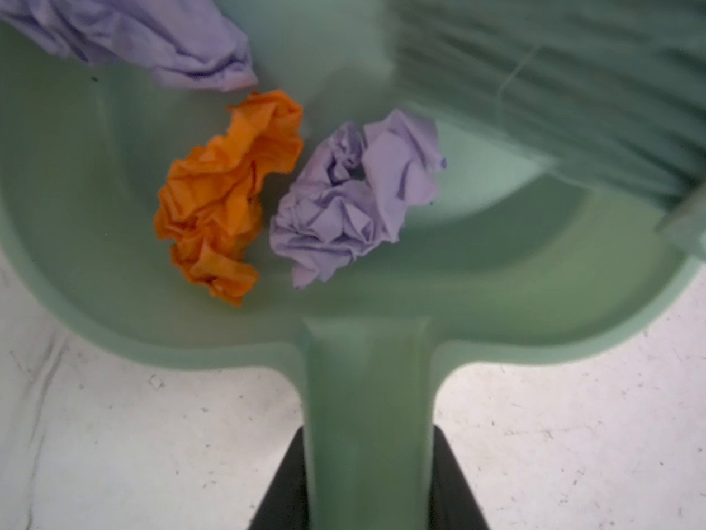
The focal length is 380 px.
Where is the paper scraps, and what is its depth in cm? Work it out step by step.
Position in the image: (216, 201)
Edges: (192, 283), (256, 93)
Span in pixels = √((256 − 192)² + (283 − 93)²) = 200 px
Physical span ≈ 4.2 cm
Depth = focal length × physical span ÷ span in pixels = 380 × 4.2 ÷ 200 = 8.0 cm
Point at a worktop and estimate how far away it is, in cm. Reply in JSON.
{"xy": [19, 457], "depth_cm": 11.8}
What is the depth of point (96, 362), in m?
0.110
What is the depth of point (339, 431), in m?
0.074
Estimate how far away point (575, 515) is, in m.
0.136
